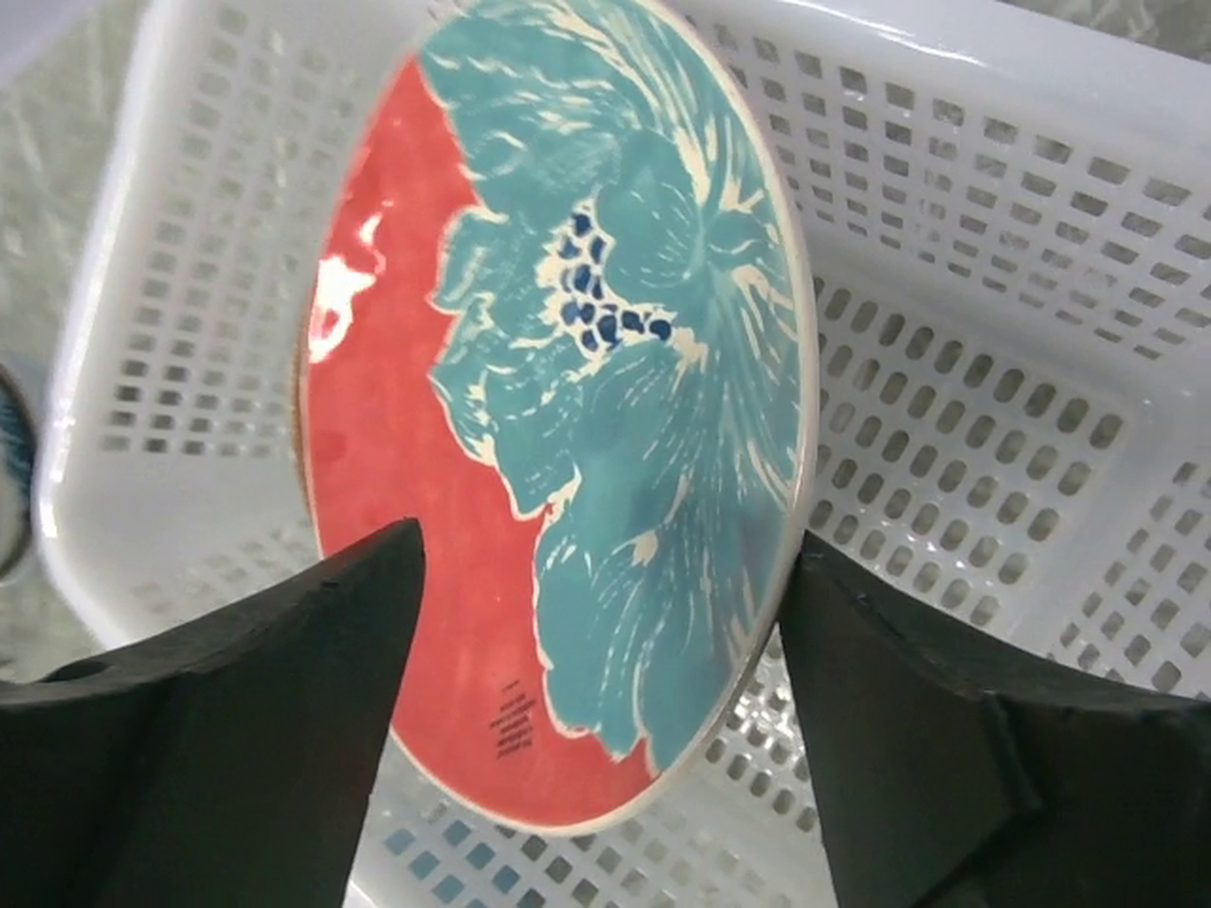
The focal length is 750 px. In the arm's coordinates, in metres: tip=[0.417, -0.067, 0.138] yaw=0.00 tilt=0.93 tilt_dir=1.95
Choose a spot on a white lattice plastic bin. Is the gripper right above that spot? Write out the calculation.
White lattice plastic bin: pixel (994, 165)
Where the gripper would land: (610, 537)
Offset right in the image ≈ 0.071 m
Offset up in the image ≈ 0.078 m
Image right, in the arm's axes = (cos(yaw), sin(yaw)) = (cos(0.00), sin(0.00)) = (1.000, 0.000)
Image up, in the arm's axes = (-sin(yaw), cos(yaw)) = (0.000, 1.000)
Move = offset right × image right + offset up × image up = 0.071 × (1.000, 0.000) + 0.078 × (0.000, 1.000) = (0.071, 0.078) m
Target = tip + move = (0.417, -0.067) + (0.071, 0.078) = (0.488, 0.011) m
Length of the move = √(0.071² + 0.078²) = 0.105 m
Lined up (within 0.02 m)? 0.105 ≥ 0.02, so no
